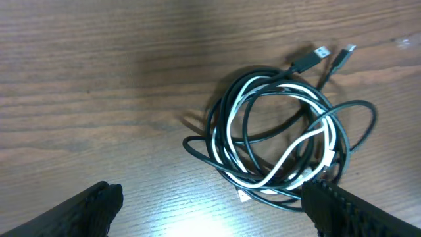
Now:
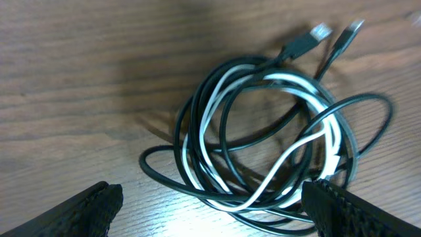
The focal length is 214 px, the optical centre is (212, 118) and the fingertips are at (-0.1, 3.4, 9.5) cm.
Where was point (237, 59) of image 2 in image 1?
[256, 71]
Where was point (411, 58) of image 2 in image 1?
[395, 75]
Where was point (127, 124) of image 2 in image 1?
[167, 119]
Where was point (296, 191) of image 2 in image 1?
[299, 178]
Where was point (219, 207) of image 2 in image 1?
[238, 183]
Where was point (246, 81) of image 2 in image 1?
[263, 88]
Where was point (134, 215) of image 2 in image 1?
[169, 192]
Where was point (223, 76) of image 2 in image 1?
[246, 84]
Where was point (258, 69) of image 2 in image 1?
[273, 80]
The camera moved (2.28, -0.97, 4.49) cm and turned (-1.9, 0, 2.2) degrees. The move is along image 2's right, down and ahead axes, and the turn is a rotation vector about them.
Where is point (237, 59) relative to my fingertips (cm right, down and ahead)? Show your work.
In image 1: (256, 71)
Lens distortion: small
Corrected for the turn = (256, 71) rotated by (1.9, 0, -2.2) degrees = (254, 62)
Parallax in x = 254 − 237 = 17 px
Pixels from centre = 254 − 212 = 42 px
Depth = (focal length × move right − pixels from centre × move ahead) / parallax = (214 × 2.28 − 42 × 4.49) / 17 = (487.92 − 188.58) / 17 = 299.34 / 17 = 17.6 cm
Right of the camera = (x − centre x) × depth / focal length = (237 − 212) × 17.6 / 214 = 2.1 cm
Down from the camera = (y − centre y) × depth / focal length = (59 − 118) × 17.6 / 214 = -4.9 cm
From the fingertips = (right, down, depth) − fingertips = (2.1, -4.9, 17.6) − (-0.1, 3.4, 9.5) = (2.2, -8.3, 8.1) cm
Between the fingers? no
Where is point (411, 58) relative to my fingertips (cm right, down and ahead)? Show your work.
In image 1: (395, 75)
Lens distortion: small, but the parallax is too slight for a reliable depth
Estimated depth ≈ 21.1 cm
Right of the camera ≈ 19.9 cm
Down from the camera ≈ -6.0 cm
From the fingertips = (right, down, depth) − fingertips = (19.9, -6.0, 21.1) − (-0.1, 3.4, 9.5) = (20.0, -9.4, 11.6) cm
Between the fingers? no
